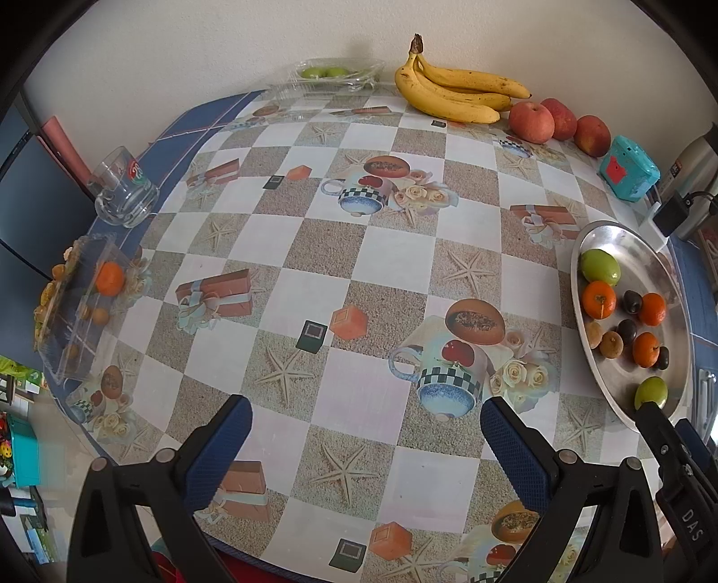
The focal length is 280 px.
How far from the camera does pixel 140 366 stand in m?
0.22

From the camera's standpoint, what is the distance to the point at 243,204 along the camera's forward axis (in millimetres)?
279

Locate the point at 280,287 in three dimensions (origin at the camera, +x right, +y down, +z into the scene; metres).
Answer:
(-0.073, -0.025, 0.235)

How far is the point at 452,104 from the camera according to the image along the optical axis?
291 millimetres

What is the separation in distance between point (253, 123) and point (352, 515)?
0.53m

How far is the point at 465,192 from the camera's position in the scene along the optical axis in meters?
0.26

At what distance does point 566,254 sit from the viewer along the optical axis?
0.23 m

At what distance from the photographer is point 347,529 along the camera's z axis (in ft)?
0.52

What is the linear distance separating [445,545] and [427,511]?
0.115 feet

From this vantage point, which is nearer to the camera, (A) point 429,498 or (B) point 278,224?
(A) point 429,498

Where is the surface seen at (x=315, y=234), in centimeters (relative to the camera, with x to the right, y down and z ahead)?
(-4.6, -7.7, 25.3)

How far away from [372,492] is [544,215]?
0.32m

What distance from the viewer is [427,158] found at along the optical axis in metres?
0.28

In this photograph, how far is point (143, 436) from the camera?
18.8cm

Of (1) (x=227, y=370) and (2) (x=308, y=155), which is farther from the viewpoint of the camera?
(2) (x=308, y=155)

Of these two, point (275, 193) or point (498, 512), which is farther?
point (275, 193)

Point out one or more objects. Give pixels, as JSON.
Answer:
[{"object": "clear plastic box", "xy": [76, 310]}, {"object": "plate", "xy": [628, 242]}, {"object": "glass mug", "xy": [124, 193]}]

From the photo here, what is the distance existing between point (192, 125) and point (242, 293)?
0.50m
